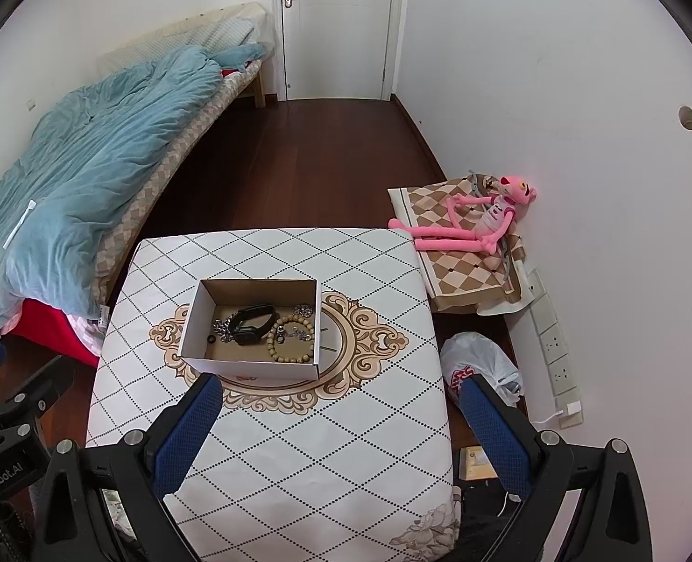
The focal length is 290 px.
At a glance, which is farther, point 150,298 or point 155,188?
point 155,188

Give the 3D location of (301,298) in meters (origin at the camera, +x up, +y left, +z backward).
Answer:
(-0.025, 0.064, -0.418)

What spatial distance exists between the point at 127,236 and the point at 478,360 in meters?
0.991

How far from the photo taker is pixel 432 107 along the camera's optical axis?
1.340 metres

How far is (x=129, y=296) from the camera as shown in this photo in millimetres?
432

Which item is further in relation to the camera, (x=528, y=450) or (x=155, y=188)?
(x=155, y=188)

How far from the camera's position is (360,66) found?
1827 millimetres

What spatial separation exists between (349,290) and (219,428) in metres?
0.288

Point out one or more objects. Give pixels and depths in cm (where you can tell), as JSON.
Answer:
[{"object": "wooden bead bracelet", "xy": [292, 340]}, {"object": "white plastic bag", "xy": [481, 364], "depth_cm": 69.9}, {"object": "silver chain", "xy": [222, 326]}, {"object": "patterned table", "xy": [306, 467], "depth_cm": 30.6}, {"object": "pink plush toy", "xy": [474, 220]}, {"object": "white cardboard box", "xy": [250, 370], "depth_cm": 34.2}]

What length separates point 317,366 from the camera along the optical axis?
32.3 cm

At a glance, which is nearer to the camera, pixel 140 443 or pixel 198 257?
pixel 140 443

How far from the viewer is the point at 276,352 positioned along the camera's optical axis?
393 millimetres

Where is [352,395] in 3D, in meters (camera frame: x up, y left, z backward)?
(-0.153, -0.010, -0.366)

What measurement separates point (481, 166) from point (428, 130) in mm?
669

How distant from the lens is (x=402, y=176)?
4.676ft

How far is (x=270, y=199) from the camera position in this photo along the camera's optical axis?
1273 mm

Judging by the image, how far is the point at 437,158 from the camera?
54.26 inches

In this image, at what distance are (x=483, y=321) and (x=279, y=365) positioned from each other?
773 millimetres
